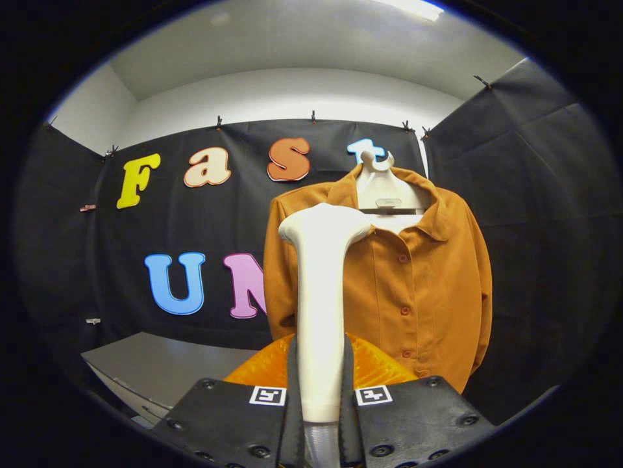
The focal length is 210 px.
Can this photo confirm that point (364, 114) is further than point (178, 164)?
Yes

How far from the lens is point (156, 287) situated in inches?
27.97

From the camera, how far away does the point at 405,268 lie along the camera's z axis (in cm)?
31.6

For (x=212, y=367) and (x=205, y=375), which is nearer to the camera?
(x=205, y=375)

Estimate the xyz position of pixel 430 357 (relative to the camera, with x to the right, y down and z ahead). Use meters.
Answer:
(0.206, 0.246, 0.268)

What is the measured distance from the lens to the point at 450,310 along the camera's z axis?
0.292m

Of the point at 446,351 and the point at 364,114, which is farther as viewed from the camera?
the point at 364,114

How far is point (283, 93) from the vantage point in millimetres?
1020

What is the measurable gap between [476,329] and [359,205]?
0.374 meters

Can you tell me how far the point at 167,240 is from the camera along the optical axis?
76.0 cm

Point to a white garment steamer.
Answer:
(320, 299)

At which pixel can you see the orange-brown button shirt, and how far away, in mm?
(422, 286), 306 mm

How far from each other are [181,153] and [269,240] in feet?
2.928

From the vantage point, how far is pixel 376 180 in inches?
14.38

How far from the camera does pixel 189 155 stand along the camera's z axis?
842mm

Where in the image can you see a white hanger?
(383,188)

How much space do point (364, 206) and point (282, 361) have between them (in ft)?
0.996

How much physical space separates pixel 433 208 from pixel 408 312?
0.678ft

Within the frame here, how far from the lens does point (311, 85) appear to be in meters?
1.061

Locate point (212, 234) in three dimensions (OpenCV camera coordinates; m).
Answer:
(-0.407, -0.002, 0.809)
